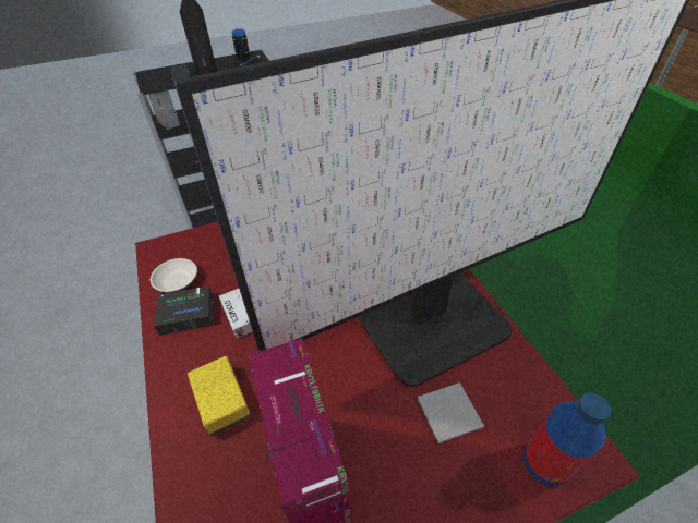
1. Who is nearer to the camera, the sponge located at [218, 396] or the bottle located at [567, 439]?
the bottle
2. Report the depth value at the box located at [300, 437].
about 39.9 cm
3. Estimate the extra distance from the camera to pixel [654, 489] compared with the tile located at [449, 413].
about 27.1 cm
4. Pixel [273, 267] and pixel [247, 323]: which of them is farther from the lens?
pixel [247, 323]
5. What's the z-distance of pixel [400, 320] from the camera?
about 73.1 cm
6. Please compare pixel [550, 202] and pixel [325, 515] and say which is nearer to the camera.
pixel [325, 515]
7. Guess how far pixel [17, 402] is from the lens.
about 164.2 cm
